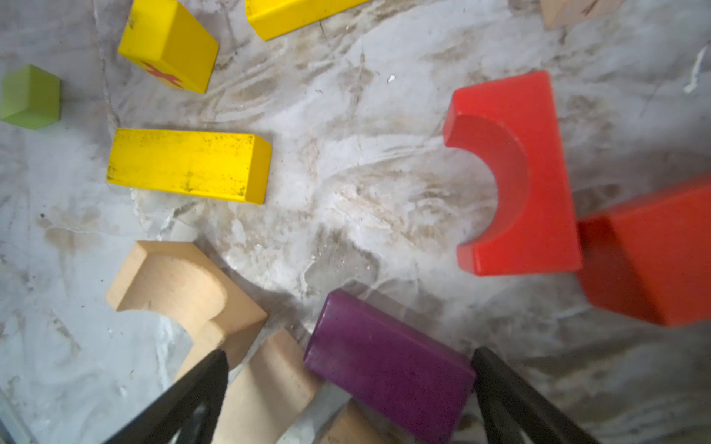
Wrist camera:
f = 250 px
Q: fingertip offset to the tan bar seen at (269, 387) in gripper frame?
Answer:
The displacement from the fingertips to the tan bar seen at (269, 387) in the end-effector frame is 3.3 cm to the left, 1.5 cm down and 0.0 cm back.
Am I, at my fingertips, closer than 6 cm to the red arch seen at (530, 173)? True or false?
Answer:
false
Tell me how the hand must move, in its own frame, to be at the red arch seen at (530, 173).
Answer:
In the end effector's own frame, reaching the red arch seen at (530, 173) takes a move of 5.3 cm to the right, 6.6 cm up and 1.0 cm forward.
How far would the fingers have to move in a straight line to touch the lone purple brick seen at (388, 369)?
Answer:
Right now, the lone purple brick seen at (388, 369) is 1.4 cm from the gripper tips.
